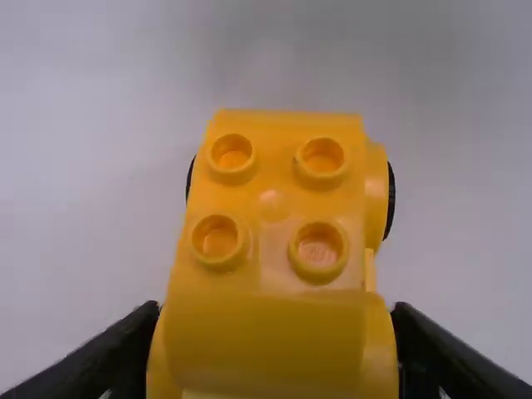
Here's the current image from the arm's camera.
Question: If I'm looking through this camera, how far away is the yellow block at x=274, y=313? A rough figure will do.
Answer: 2 inches.

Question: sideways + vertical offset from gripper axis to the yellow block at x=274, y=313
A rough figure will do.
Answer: Left: 0 inches, up: 1 inch.

